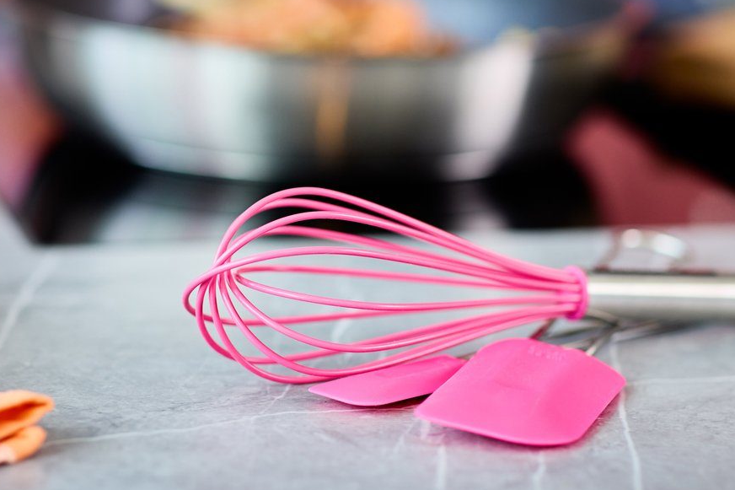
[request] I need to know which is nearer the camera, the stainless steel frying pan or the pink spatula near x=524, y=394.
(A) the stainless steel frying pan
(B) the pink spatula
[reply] (B) the pink spatula
